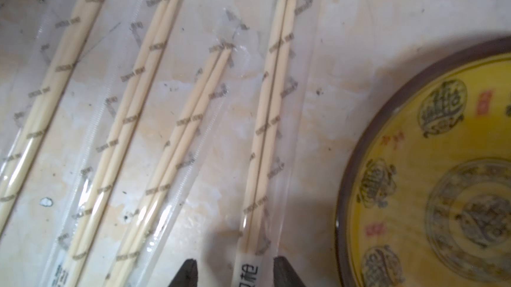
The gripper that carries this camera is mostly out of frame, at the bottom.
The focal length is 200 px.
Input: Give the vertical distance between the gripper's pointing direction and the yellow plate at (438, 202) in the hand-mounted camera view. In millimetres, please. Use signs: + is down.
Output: -26
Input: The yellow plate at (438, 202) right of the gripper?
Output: Yep
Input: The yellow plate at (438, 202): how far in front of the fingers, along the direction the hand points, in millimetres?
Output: 19
